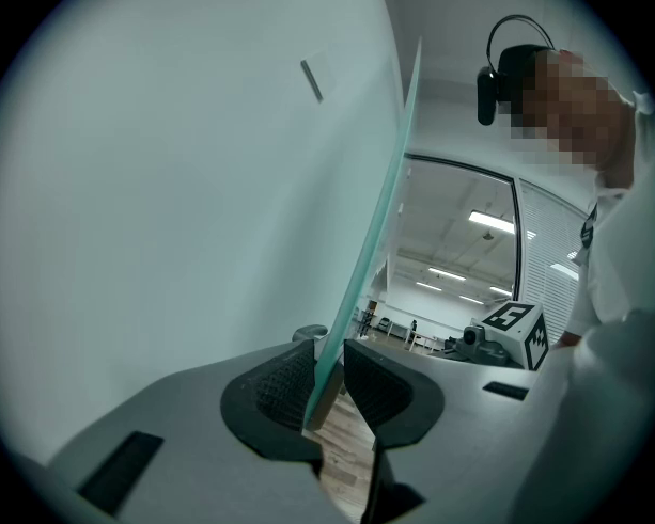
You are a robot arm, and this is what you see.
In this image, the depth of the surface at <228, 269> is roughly 17.9 centimeters.
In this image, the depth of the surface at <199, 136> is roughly 10.4 centimeters.
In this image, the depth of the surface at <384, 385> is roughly 6.5 centimeters.
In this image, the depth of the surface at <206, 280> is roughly 15.7 centimeters.
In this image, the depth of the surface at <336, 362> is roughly 10.6 centimeters.
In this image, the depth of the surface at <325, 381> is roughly 10.3 centimeters.
